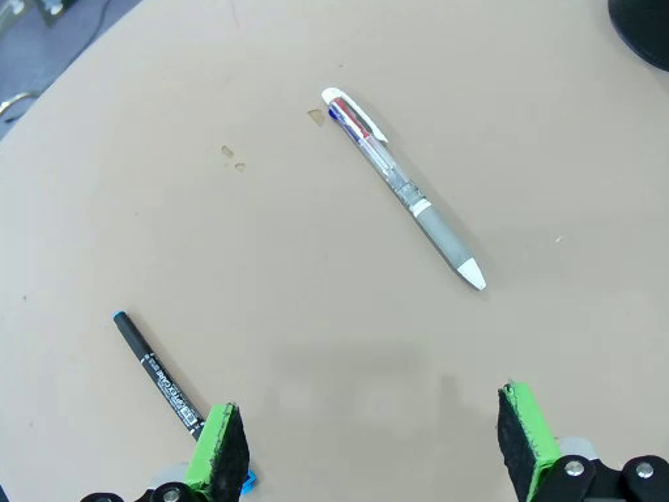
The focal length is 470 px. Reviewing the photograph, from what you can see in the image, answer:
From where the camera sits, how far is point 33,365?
0.947 feet

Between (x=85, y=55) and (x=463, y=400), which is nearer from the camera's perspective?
(x=463, y=400)

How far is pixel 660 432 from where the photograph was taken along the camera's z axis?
0.204m

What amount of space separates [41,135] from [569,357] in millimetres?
397

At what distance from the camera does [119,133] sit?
0.300 m

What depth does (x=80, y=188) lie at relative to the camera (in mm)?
301

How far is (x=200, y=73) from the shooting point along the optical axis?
29.4 centimetres

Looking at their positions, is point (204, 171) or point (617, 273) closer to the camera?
point (617, 273)

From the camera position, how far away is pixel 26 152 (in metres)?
0.319

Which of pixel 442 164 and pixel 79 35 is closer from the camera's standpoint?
pixel 442 164

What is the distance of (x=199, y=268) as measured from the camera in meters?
0.272

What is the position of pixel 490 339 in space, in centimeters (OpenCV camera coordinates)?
(8.1, 4.5, 23.3)

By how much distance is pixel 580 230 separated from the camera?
0.232 meters

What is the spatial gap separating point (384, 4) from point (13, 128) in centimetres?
31.2

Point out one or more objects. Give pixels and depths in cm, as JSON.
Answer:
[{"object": "dark-and-blue pen", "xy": [161, 382], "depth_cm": 25.6}, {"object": "silver-white pen", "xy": [407, 188], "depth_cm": 24.8}]

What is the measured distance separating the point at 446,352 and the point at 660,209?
0.149 meters

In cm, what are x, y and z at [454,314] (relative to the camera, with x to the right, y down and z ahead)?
(6.2, 3.3, 23.9)

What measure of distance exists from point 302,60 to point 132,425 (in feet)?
0.827
